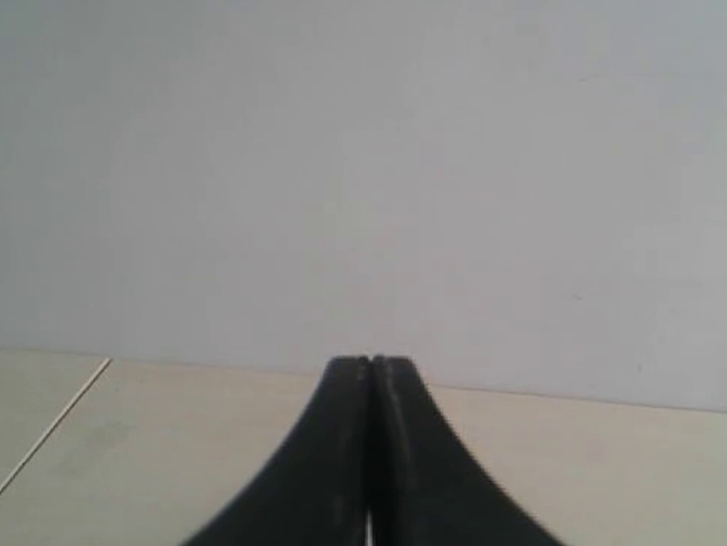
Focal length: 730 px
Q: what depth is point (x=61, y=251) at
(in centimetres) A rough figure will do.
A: Maybe 81 cm.
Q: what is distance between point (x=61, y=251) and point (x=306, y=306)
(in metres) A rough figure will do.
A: Around 0.28 m.
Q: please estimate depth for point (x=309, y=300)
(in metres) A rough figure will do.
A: Somewhere near 0.81 m.
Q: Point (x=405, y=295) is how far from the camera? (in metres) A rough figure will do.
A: Somewhere near 0.80 m.
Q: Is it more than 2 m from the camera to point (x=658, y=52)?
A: no
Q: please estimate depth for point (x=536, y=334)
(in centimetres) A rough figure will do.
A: Around 80 cm.
